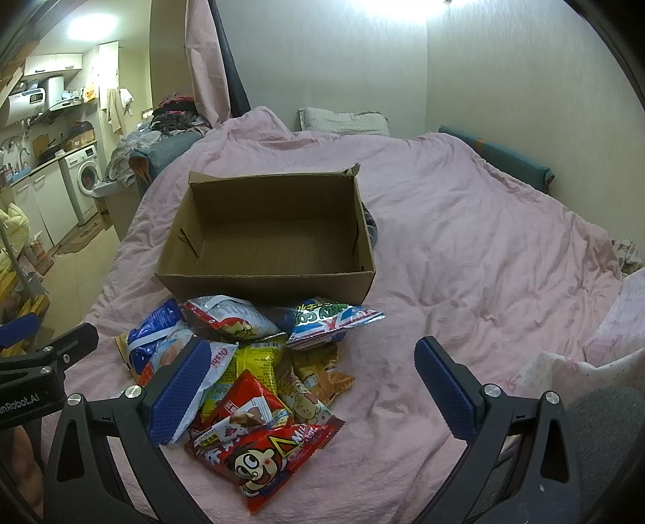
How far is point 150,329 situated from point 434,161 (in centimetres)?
111.0

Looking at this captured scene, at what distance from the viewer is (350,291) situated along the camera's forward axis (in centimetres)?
31.6

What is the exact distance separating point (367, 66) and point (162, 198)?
167.0cm

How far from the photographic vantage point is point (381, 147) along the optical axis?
40.57 inches

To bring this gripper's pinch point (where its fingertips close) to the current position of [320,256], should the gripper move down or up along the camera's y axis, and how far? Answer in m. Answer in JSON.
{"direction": "up", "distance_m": 0.054}

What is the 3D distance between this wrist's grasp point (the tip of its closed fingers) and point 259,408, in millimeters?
107

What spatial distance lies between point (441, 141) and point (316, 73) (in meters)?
1.00

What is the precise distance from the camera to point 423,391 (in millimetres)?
221

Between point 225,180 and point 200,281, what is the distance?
0.18m

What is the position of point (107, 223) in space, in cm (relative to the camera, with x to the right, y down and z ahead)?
(-96.5, -20.7, 85.9)

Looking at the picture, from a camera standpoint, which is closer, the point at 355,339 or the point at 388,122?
the point at 355,339

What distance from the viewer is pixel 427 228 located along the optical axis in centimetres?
49.9

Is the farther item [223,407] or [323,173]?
[323,173]

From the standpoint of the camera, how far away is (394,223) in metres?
0.52

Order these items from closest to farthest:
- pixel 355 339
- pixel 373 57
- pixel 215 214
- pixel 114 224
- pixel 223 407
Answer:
pixel 223 407
pixel 355 339
pixel 215 214
pixel 114 224
pixel 373 57

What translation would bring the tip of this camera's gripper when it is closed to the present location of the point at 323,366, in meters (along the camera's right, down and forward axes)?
(0.010, 0.067, 0.117)

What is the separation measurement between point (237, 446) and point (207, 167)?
76.4 cm

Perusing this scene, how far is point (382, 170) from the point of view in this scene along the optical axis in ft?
2.65

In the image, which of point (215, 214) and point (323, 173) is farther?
point (215, 214)

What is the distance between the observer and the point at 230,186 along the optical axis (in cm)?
37.9

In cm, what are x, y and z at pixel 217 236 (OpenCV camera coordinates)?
(-17.6, -5.8, 43.5)

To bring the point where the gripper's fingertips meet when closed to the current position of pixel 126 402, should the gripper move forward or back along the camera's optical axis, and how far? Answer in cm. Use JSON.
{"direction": "back", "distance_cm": 7.5}

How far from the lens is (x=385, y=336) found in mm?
298

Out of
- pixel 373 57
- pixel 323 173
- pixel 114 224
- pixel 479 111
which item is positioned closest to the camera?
pixel 323 173

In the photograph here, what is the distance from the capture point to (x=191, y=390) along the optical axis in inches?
3.27

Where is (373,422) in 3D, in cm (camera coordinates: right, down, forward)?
(5.8, 14.7, 19.9)

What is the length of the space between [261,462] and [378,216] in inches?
20.58
